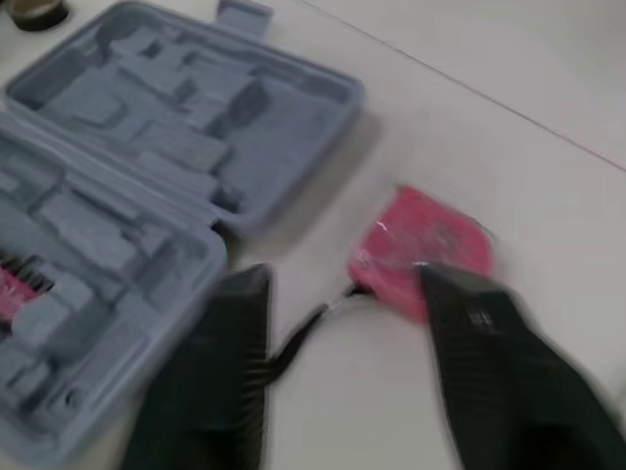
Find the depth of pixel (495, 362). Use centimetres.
6.6 cm

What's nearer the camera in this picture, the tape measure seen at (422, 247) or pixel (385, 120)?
The tape measure seen at (422, 247)

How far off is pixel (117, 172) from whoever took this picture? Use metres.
0.266 m

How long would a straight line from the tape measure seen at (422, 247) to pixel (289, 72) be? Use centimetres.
14.8 cm

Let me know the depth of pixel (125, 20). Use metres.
0.349 m

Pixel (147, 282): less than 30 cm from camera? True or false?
True

